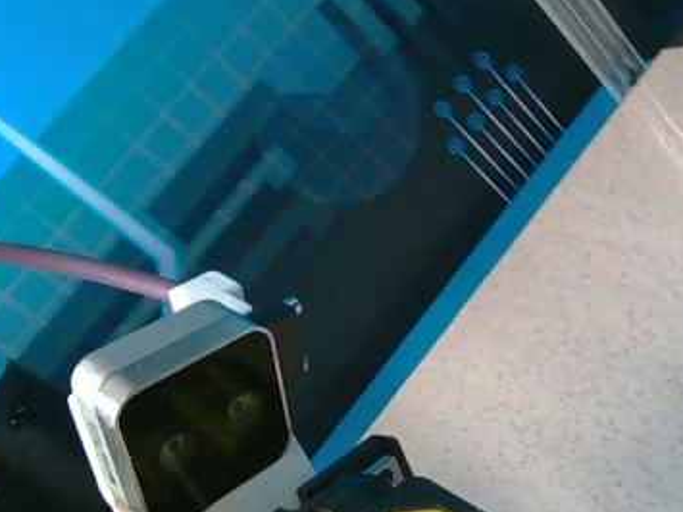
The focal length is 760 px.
Query: What's the camera's distance to pixel x=378, y=164?
A) 164 mm B) 279 mm C) 810 mm D) 475 mm
Result: C
Query: What's the camera's distance to pixel x=318, y=428?
A) 111 mm B) 216 mm C) 821 mm D) 421 mm
Result: C
Query: What's the camera's distance to pixel x=74, y=143?
A) 425 mm B) 708 mm
Result: B
Query: What's the camera's distance to pixel x=362, y=283?
A) 400 mm B) 820 mm C) 1680 mm D) 195 mm
Result: B
